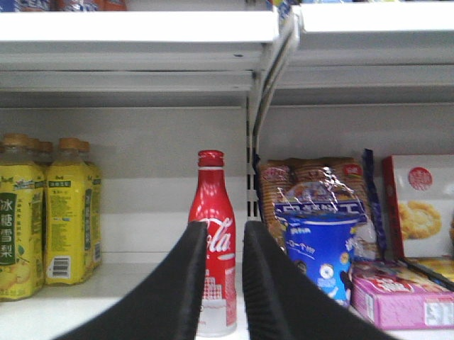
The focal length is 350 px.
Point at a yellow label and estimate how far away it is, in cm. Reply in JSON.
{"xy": [21, 180], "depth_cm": 48.0}
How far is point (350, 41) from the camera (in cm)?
34.4
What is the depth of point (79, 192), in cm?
54.0
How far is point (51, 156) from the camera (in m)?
0.60
